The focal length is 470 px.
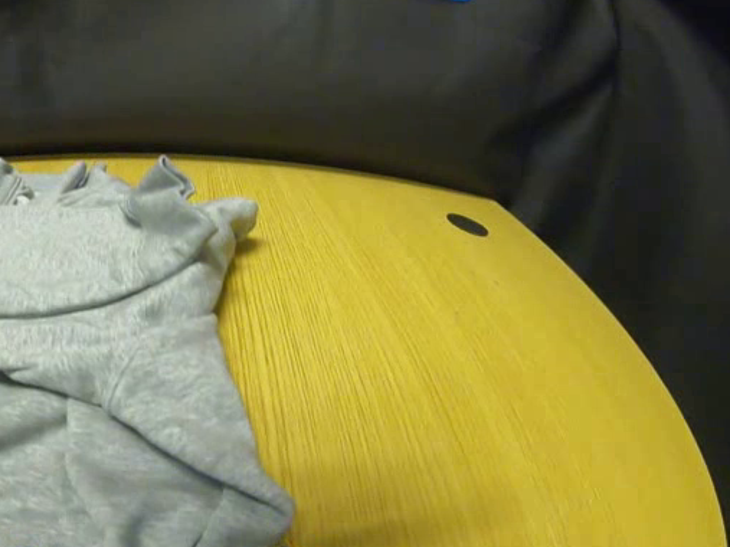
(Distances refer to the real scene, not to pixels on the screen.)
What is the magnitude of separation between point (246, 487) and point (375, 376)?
135 millimetres

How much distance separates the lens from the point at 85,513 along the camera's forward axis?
0.428 ft

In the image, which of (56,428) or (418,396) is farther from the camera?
(418,396)

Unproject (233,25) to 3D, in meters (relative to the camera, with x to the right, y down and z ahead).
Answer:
(-0.111, -0.354, 0.487)

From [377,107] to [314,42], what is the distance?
0.130 metres

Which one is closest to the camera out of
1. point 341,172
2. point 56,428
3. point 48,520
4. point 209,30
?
point 48,520

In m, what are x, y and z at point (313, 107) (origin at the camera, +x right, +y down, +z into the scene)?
(-0.046, -0.250, 0.585)

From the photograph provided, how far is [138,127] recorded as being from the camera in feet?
1.699

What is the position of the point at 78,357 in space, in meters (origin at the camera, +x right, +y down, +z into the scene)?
(-0.132, 0.042, 0.181)

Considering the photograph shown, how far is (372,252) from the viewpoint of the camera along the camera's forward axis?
44.2cm

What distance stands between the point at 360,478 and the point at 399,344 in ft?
0.419

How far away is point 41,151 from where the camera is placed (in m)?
0.484

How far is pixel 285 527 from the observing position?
6.27 inches

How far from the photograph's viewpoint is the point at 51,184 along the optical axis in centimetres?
39.8

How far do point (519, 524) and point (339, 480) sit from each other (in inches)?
4.51

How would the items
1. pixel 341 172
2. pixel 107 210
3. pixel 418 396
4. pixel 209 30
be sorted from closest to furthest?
1. pixel 418 396
2. pixel 107 210
3. pixel 209 30
4. pixel 341 172

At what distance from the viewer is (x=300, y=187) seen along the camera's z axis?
55.4 centimetres

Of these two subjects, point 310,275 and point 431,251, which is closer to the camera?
point 310,275

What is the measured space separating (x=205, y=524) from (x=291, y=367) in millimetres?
130

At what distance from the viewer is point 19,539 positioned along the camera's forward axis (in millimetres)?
108

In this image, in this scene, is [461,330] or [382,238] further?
[382,238]

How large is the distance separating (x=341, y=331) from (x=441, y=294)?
13.0cm

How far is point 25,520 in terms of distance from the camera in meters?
0.116
